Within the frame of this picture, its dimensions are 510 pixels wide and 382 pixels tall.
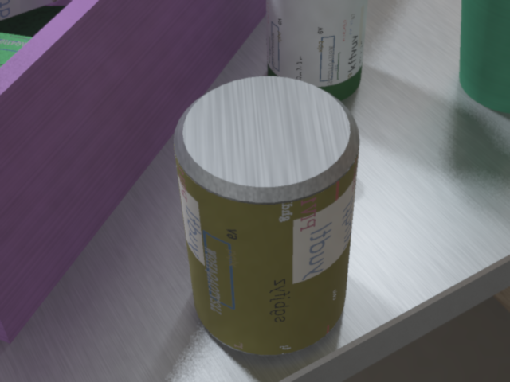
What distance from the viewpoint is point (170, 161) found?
1.551 ft

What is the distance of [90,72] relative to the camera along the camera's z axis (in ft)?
1.26

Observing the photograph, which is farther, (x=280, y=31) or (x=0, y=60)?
(x=280, y=31)

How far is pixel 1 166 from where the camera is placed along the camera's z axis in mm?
342

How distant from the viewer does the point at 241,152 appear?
1.036ft

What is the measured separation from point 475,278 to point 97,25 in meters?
0.22

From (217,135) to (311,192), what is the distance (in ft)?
0.15

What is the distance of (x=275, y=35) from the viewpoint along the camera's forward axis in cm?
48.3

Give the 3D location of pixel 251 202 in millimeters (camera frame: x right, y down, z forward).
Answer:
(-1, 4, 303)

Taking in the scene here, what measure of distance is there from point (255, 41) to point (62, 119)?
21.0 centimetres

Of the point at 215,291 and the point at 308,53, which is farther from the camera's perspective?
the point at 308,53

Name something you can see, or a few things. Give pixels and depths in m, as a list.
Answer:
- can [268,211]: 0.306 m

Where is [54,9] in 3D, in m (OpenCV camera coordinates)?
(-0.124, -0.112, 0.508)

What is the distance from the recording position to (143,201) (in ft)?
1.48

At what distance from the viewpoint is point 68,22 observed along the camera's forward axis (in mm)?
362

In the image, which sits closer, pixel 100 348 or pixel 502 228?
pixel 100 348

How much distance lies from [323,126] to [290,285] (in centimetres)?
6.7

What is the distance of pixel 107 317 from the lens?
0.40 meters
